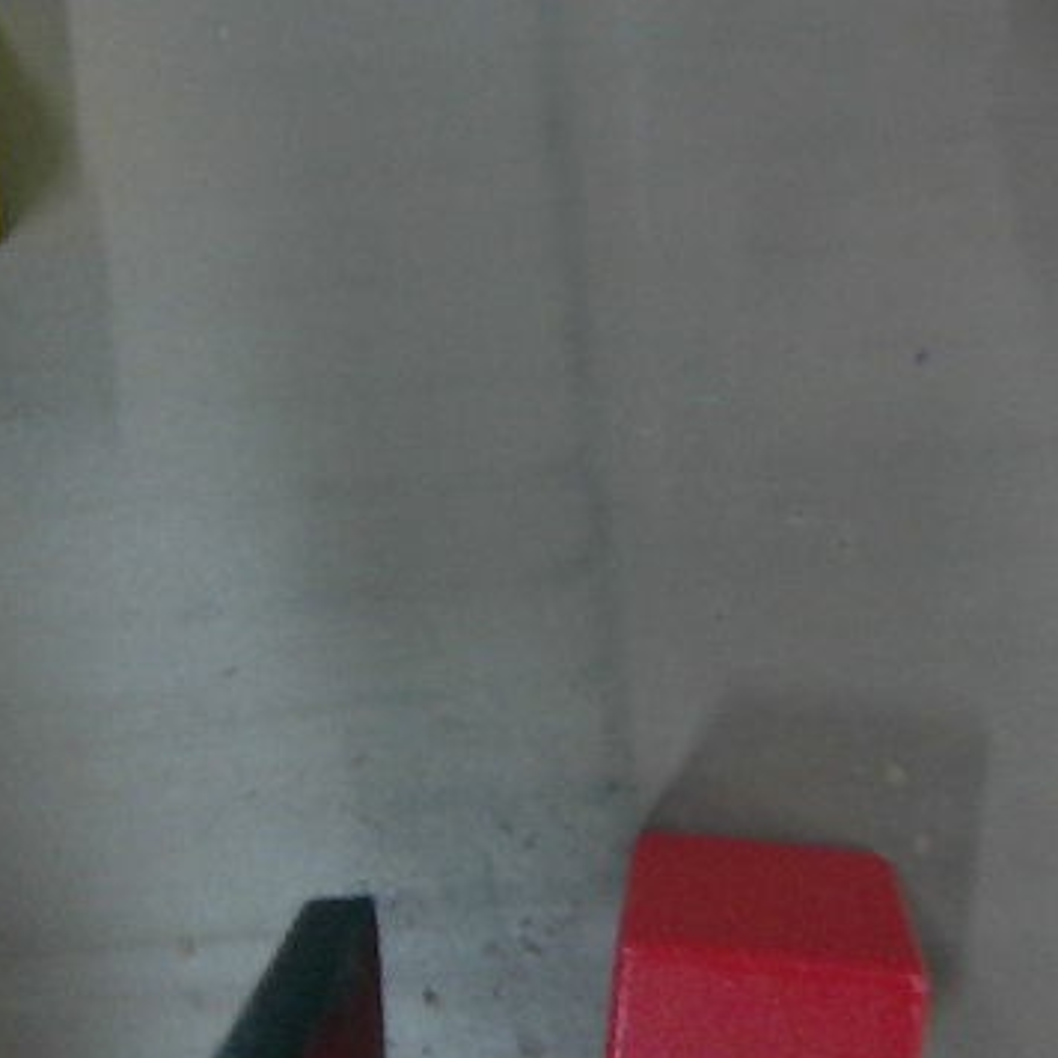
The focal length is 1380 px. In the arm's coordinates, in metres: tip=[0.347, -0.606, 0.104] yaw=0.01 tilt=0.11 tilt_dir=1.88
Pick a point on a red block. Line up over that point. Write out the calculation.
Red block: at (765, 994)
Where the gripper would land: (772, 723)
Gap right in the picture ≈ -0.003 m
Gap up in the picture ≈ -0.033 m
Picture right, in the arm's axes = (cos(yaw), sin(yaw)) = (cos(0.01), sin(0.01)) = (1.000, 0.010)
Picture up, in the arm's axes = (-sin(yaw), cos(yaw)) = (-0.010, 1.000)
Move = gap right · picture right + gap up · picture up = -0.003 · (1.000, 0.010) + (-0.033) · (-0.010, 1.000) = (-0.003, -0.033) m
Target = tip + move = (0.347, -0.606) + (-0.003, -0.033) = (0.344, -0.639) m
Length of the move = √((-0.003)² + (-0.033)²) = 0.033 m
Lined up before moving (within 0.02 m)? 0.033 ≥ 0.02, so no
